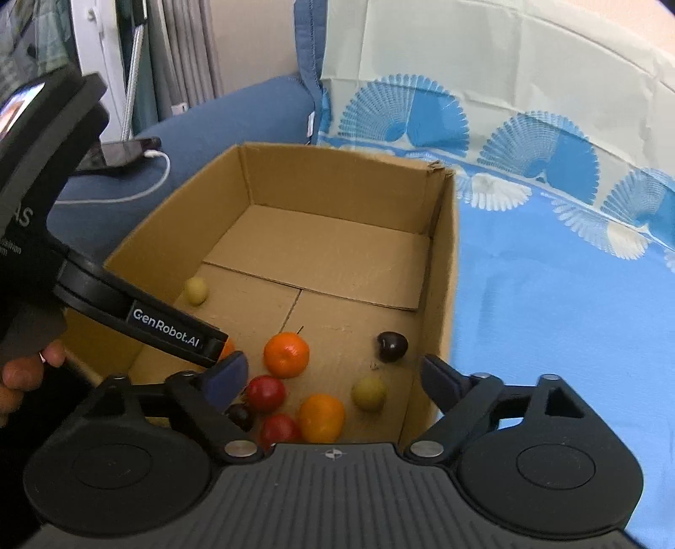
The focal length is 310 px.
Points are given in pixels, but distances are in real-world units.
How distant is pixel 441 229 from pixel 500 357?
6.05 inches

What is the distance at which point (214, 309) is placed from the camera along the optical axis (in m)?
0.33

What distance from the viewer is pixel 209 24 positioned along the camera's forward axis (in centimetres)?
71.3

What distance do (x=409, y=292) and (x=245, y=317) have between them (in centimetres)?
17.7

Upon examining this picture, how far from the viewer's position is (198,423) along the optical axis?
6.5cm

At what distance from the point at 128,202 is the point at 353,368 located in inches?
11.74

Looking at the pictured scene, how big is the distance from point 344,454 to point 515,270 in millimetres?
420

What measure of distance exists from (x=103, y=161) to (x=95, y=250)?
0.429ft

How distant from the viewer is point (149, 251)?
0.28 m

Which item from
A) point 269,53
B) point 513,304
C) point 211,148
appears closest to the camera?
point 513,304

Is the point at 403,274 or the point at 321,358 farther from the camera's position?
the point at 403,274

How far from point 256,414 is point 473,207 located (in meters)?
0.46

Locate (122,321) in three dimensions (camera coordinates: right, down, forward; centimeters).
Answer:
(-9.3, 1.7, 11.6)

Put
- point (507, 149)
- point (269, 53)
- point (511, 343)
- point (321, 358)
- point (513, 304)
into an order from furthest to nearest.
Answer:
1. point (269, 53)
2. point (507, 149)
3. point (513, 304)
4. point (511, 343)
5. point (321, 358)

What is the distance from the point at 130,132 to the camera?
25.36 inches

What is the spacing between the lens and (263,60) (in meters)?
0.79

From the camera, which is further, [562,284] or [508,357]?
[562,284]

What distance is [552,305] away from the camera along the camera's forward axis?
0.34m

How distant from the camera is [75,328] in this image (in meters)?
0.20

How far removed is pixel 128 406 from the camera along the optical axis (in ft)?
0.22

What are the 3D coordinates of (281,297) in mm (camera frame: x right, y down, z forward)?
(-59, 15, 342)

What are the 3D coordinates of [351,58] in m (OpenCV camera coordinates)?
(0.035, -0.465, 0.536)

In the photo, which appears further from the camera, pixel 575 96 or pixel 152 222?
pixel 575 96
